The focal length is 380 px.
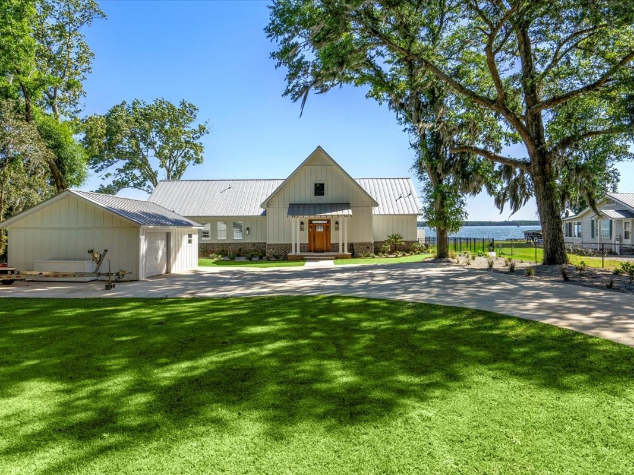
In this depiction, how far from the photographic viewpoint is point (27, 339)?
6624mm

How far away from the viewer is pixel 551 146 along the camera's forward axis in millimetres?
17229

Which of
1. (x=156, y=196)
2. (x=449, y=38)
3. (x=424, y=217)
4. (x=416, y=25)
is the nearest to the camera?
(x=416, y=25)

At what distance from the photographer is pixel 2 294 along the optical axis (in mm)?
11828

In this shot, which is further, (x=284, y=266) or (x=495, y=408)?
(x=284, y=266)

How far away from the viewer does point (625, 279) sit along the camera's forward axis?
38.5ft

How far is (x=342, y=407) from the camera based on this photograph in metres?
3.89

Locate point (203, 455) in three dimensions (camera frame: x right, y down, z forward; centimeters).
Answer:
(-94, 180, 316)

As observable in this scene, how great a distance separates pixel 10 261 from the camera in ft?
50.6

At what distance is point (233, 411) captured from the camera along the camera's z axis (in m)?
3.87

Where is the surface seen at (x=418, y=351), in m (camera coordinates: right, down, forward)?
(1.49, 1.67, 5.53)

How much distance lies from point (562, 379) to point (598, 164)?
14.1 meters

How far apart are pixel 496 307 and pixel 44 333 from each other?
887 cm

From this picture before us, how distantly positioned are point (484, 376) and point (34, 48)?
1180 inches

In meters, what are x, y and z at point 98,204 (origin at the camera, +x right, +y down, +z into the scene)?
(-8.19, -1.23, 14.40)

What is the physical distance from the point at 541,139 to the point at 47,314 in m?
18.1

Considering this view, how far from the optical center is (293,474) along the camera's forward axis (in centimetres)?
288

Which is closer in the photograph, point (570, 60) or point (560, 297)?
point (560, 297)

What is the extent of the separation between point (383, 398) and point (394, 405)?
20 cm

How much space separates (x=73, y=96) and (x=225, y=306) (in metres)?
26.2

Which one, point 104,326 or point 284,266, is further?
point 284,266

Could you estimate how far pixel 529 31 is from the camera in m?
15.2

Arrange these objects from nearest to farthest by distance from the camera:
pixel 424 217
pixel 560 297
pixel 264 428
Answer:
pixel 264 428, pixel 560 297, pixel 424 217
